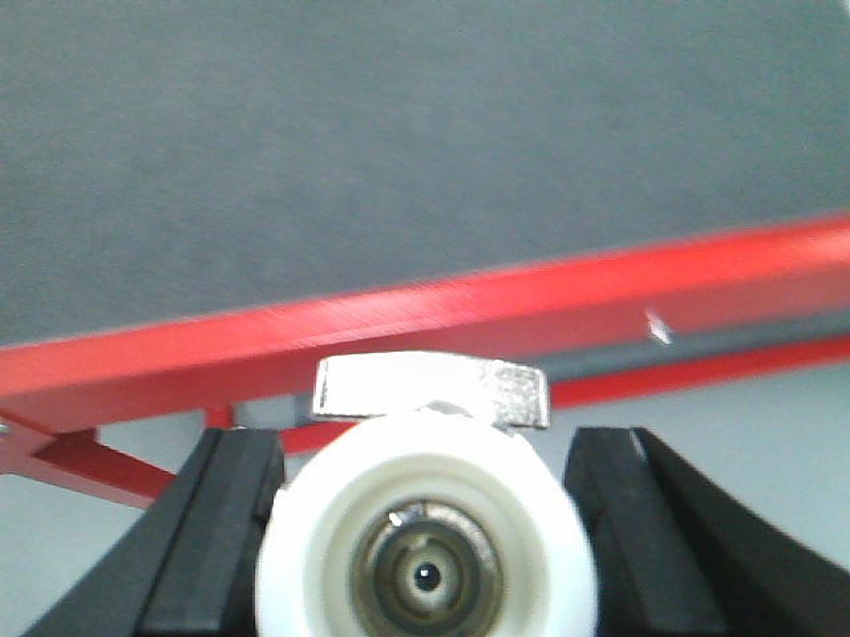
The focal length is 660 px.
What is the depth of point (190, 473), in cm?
9.5
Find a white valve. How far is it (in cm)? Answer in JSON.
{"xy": [423, 504], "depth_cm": 9.2}
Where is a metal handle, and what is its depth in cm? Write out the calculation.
Location: (428, 388)
Edges: (315, 383), (549, 393)
Size in the image = sqrt((549 - 315)^2 + (393 - 383)^2) = 234 px
Physical size: about 4.2 cm
Distance from the camera = focal length * physical size / size in the image = 660 * 4.2 / 234 = 11.8 cm
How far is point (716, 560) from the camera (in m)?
0.077
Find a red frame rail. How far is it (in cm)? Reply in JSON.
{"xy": [438, 320], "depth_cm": 39.0}
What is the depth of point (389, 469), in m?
0.090
